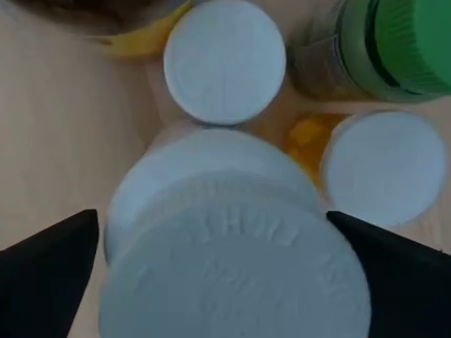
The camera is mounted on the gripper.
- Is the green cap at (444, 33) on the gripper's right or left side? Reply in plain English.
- The green cap at (444, 33) is positioned to the gripper's right.
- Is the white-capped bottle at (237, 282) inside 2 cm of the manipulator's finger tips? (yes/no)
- No.
